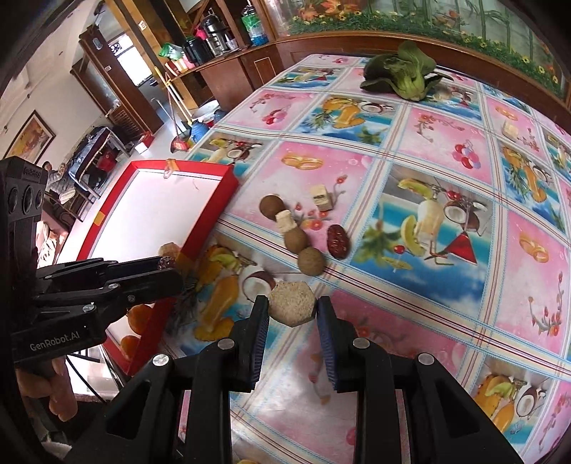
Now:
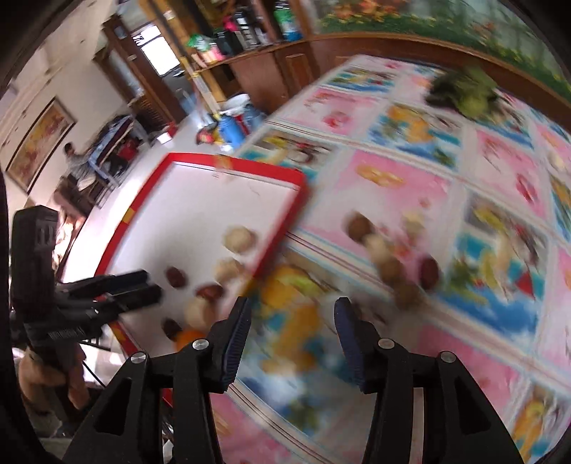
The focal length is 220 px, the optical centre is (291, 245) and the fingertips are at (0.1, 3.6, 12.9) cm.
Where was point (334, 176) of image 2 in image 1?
[262, 166]
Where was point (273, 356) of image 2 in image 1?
[202, 323]
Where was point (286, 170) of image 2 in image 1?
[220, 166]
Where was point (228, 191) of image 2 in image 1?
[176, 189]
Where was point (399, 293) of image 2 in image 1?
[305, 261]
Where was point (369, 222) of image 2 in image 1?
[285, 202]
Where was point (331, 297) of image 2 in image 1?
[248, 270]
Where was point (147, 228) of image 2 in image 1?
[115, 229]
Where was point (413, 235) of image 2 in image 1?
[325, 209]
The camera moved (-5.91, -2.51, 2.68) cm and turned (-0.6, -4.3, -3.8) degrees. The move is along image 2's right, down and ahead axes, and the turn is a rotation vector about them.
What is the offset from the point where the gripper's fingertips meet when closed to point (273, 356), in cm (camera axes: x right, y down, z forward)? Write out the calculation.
Match in image 1: (202, 323)
Lens distortion: too large to triangulate
Estimated depth ≈ 16.6 cm
Right of the camera ≈ -1.5 cm
Down from the camera ≈ 9.2 cm
Offset = (right, down, depth) - fingertips = (-1.5, 9.2, 16.6) - (0.1, 3.6, 12.9) = (-1.6, 5.6, 3.7) cm
Would closing now pinch that exact spot? no
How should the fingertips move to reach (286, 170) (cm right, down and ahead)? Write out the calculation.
Match in image 1: (220, 166)
Lens distortion: too large to triangulate
Estimated depth ≈ 21.5 cm
Right of the camera ≈ -0.5 cm
Down from the camera ≈ -7.7 cm
Offset = (right, down, depth) - fingertips = (-0.5, -7.7, 21.5) - (0.1, 3.6, 12.9) = (-0.6, -11.3, 8.6) cm
Would closing now pinch that exact spot? no
